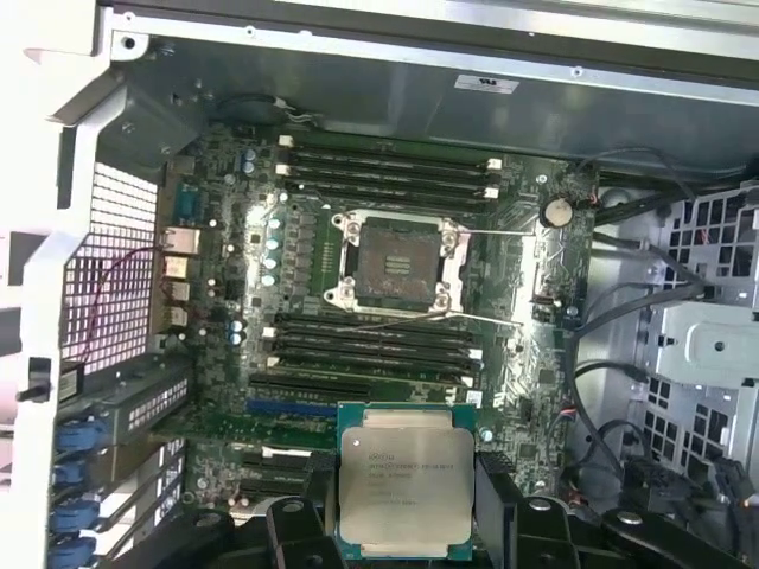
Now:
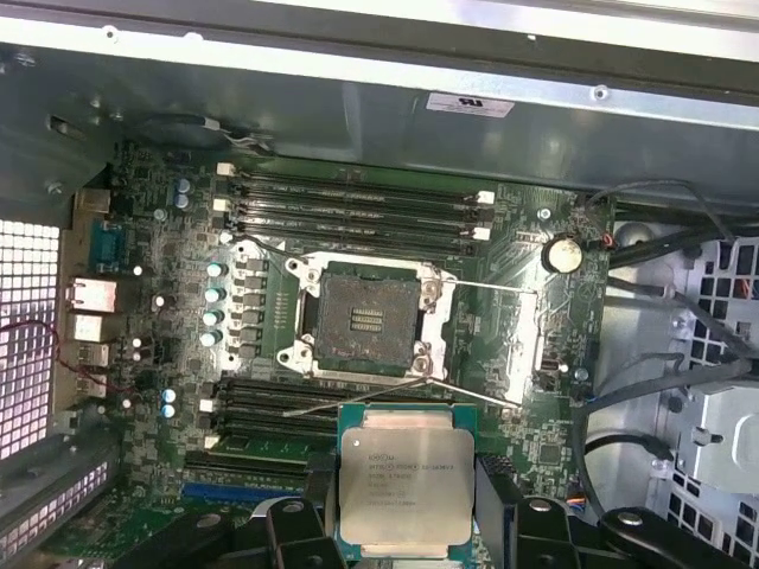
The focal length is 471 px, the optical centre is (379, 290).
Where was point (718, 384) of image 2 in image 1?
[675, 302]
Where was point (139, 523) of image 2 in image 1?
[219, 420]
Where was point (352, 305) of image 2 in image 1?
[386, 253]
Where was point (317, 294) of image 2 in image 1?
[357, 244]
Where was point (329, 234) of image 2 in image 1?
[367, 194]
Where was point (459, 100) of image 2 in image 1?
[479, 80]
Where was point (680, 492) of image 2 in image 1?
[653, 408]
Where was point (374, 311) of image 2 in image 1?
[403, 258]
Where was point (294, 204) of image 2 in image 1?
[339, 170]
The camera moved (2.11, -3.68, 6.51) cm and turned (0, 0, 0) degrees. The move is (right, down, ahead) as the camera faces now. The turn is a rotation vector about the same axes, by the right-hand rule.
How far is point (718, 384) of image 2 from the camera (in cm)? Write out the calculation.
Same point in image 1: (675, 302)
Lens distortion: small
Corrected for the turn = (675, 302) rotated by (0, 0, 0) degrees = (675, 302)
Parallax in y = 302 - 384 = -82 px
Pixels from centre = 302 - 290 = 12 px
Depth = (focal length * move down - pixels from centre * move ahead) / parallax = (471 * (-3.68) - 12 * 6.51) / (-82) = (-1733.28 - 78.12) / (-82) = -1811.4 / (-82) = 22.1 cm
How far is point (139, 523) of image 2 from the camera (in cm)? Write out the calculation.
Same point in image 1: (219, 420)
Lens distortion: small
Corrected for the turn = (219, 420) rotated by (0, 0, 0) degrees = (219, 420)
Parallax in y = 420 - 523 = -103 px
Pixels from centre = 420 - 290 = 130 px
Depth = (focal length * move down - pixels from centre * move ahead) / parallax = (471 * (-3.68) - 130 * 6.51) / (-103) = (-1733.28 - 846.3) / (-103) = -2579.58 / (-103) = 25.0 cm
